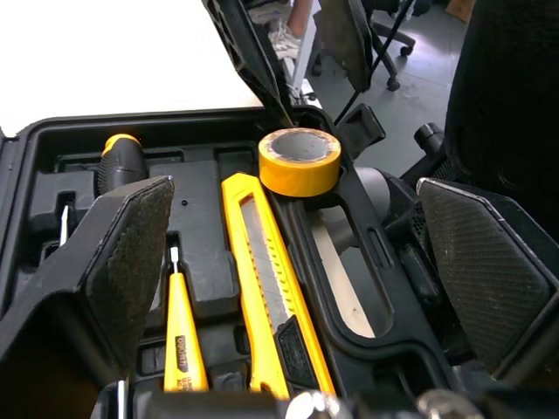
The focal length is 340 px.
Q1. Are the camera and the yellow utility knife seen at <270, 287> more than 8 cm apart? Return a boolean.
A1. True

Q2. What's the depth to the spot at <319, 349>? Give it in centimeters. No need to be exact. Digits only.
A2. 16

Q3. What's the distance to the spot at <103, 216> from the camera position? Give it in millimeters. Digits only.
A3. 67

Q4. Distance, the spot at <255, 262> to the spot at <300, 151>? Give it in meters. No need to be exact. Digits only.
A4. 0.08

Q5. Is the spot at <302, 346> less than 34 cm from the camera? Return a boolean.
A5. True

